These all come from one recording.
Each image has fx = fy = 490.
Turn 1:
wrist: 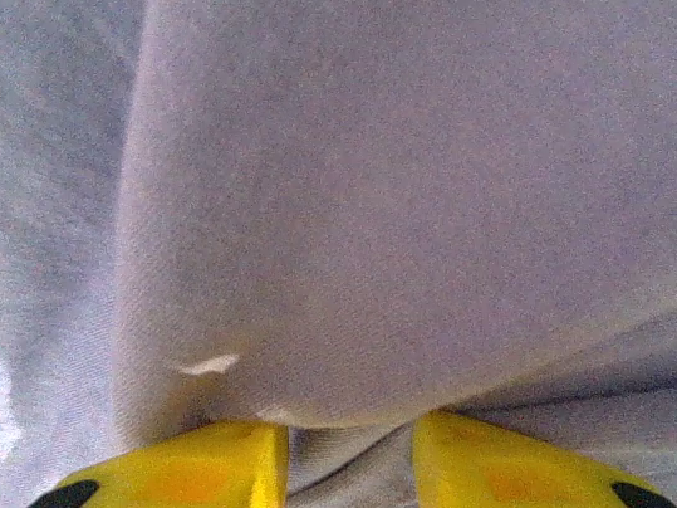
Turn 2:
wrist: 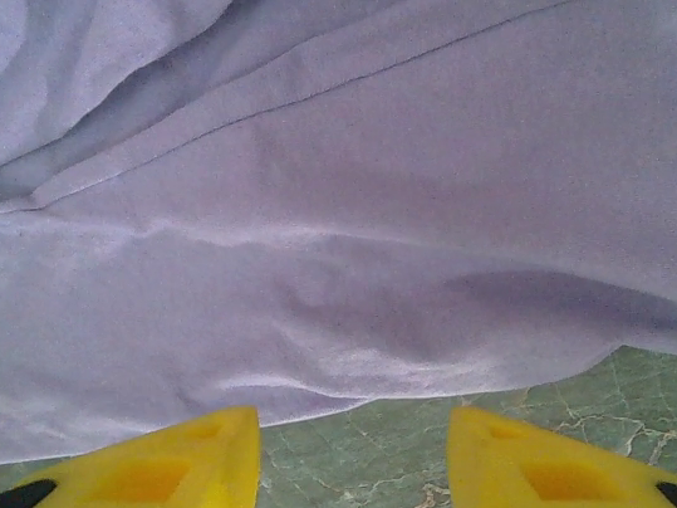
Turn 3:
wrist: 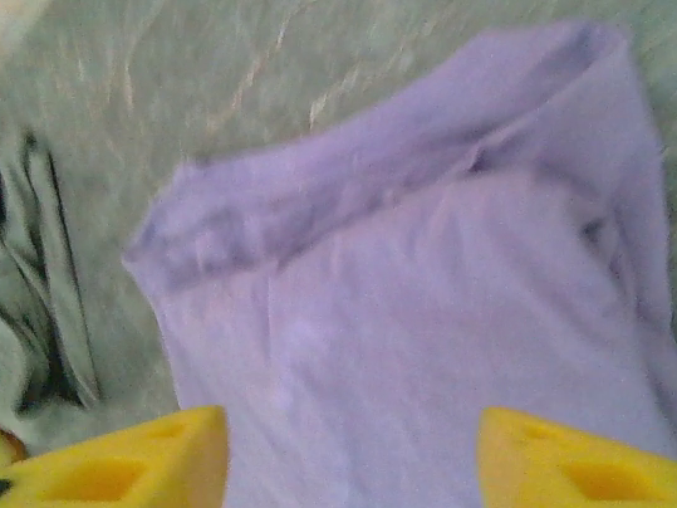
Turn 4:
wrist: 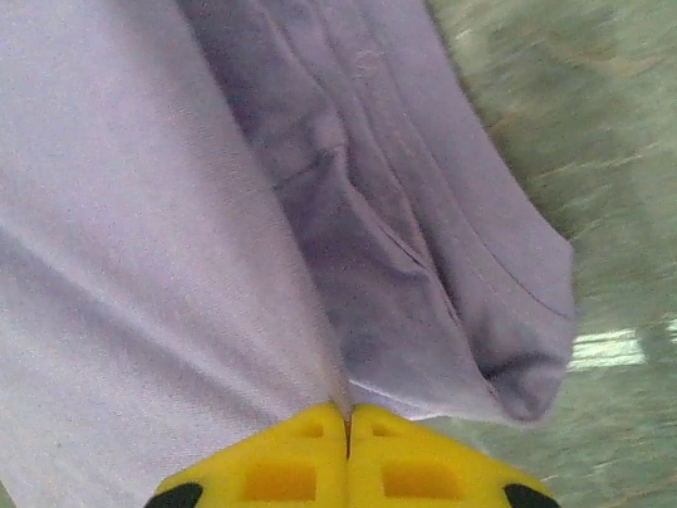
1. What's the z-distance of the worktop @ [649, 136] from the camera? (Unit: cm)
11.2 centimeters
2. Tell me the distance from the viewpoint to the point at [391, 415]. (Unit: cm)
8.5 centimeters
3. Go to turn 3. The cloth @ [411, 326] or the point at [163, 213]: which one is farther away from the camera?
the point at [163, 213]
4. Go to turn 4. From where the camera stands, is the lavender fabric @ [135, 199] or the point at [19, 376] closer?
the lavender fabric @ [135, 199]
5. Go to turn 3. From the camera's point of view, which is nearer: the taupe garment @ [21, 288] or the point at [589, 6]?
the point at [589, 6]
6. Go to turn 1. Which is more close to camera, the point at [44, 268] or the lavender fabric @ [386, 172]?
the lavender fabric @ [386, 172]
